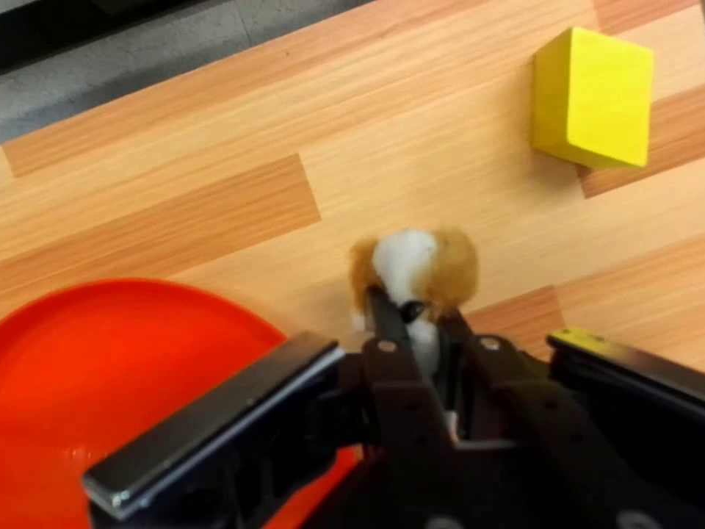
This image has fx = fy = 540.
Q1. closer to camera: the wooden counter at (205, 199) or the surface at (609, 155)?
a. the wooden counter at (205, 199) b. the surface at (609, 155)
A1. b

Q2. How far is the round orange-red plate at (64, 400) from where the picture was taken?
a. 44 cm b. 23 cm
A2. b

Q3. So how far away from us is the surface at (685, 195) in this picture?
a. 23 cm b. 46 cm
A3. a

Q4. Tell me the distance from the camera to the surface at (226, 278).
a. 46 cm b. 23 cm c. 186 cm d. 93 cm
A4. b

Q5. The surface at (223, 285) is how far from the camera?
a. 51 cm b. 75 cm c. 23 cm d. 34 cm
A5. c

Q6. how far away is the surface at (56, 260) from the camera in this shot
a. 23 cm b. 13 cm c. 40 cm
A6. a

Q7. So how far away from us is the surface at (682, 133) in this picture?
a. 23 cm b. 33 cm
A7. a

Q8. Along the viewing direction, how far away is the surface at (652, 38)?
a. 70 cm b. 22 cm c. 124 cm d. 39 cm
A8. b

